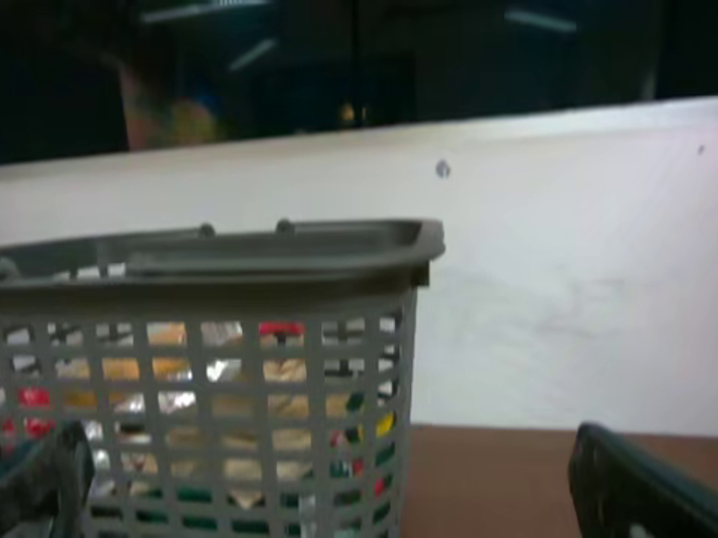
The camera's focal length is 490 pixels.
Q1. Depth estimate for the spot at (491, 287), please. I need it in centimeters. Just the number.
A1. 60.1

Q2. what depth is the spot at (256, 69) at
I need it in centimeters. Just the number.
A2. 63.2

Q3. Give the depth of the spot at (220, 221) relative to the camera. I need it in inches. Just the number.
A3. 25.7

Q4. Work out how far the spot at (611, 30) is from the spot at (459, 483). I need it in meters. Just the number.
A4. 0.520

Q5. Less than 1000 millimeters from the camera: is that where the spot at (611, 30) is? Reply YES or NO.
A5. YES

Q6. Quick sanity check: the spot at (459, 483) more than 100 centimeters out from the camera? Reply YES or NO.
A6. NO

